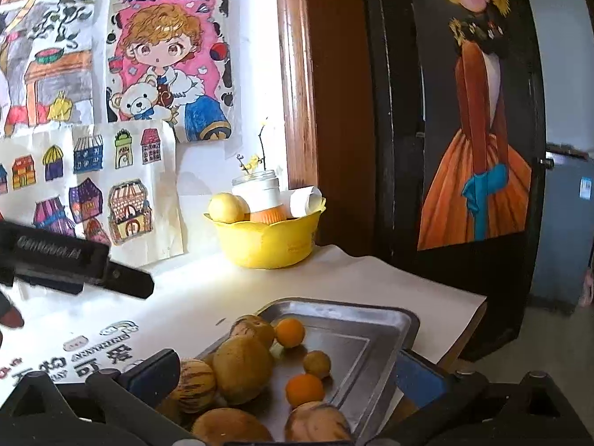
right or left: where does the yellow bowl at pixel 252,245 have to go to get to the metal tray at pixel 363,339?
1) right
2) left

1

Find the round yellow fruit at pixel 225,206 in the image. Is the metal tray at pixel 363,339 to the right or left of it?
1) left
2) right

2

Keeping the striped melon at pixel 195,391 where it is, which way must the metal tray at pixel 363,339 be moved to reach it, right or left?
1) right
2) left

2

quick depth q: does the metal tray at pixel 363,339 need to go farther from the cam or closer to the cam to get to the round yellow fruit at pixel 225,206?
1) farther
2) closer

1

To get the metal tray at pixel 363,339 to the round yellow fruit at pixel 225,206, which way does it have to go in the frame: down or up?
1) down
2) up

2

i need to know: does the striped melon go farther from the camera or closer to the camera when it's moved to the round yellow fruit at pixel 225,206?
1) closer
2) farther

2

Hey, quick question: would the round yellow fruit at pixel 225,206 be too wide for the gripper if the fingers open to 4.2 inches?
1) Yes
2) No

2

